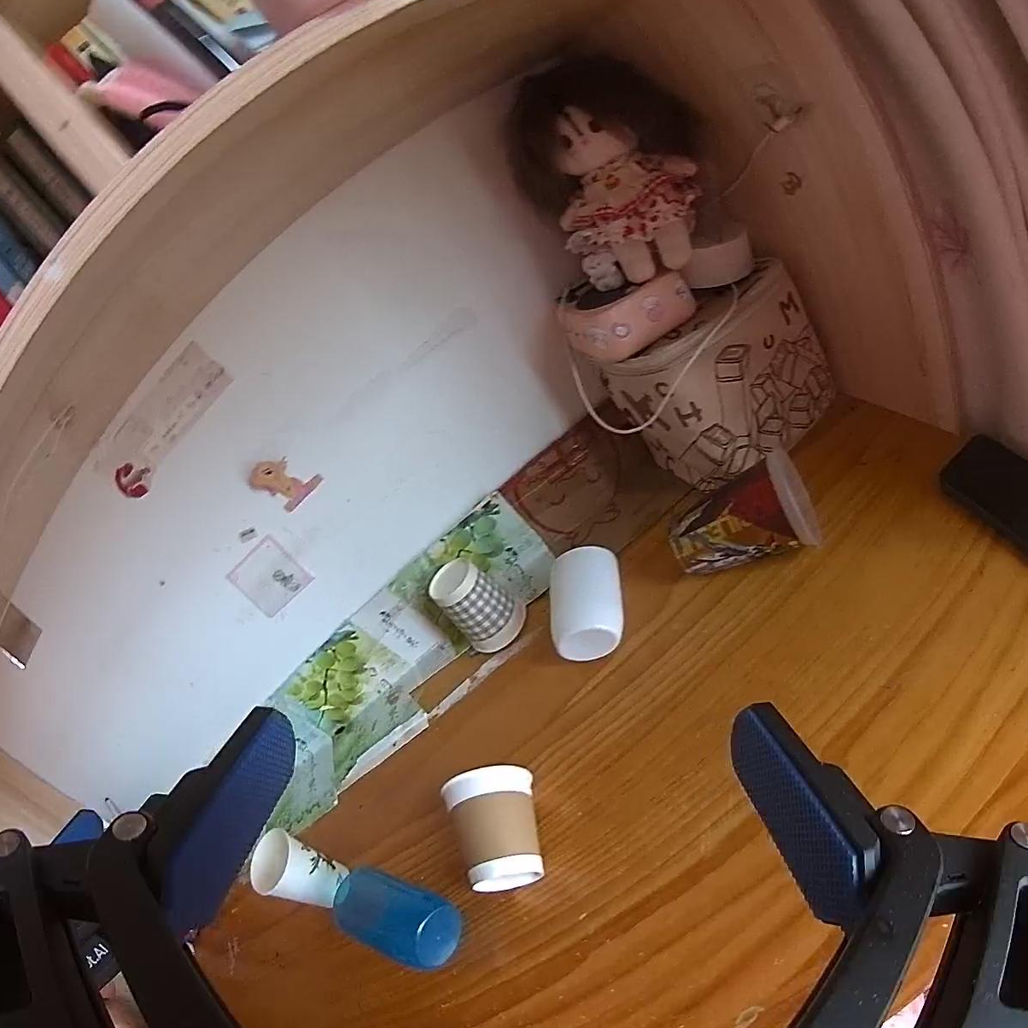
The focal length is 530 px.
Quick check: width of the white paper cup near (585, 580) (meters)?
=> The real-world width of the white paper cup near (585, 580) is close to 0.062m.
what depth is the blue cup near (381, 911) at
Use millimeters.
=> In this image, the depth of the blue cup near (381, 911) is roughly 328mm.
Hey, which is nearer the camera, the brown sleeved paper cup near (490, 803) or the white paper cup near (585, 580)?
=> Of the brown sleeved paper cup near (490, 803) and the white paper cup near (585, 580), the shallower in depth is the brown sleeved paper cup.
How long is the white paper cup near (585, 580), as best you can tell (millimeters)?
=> The overall length of the white paper cup near (585, 580) works out to 100mm.
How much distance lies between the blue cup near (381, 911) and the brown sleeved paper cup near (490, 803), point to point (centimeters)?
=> Measured in 3D, the distance from the blue cup near (381, 911) to the brown sleeved paper cup near (490, 803) is 12.9cm.
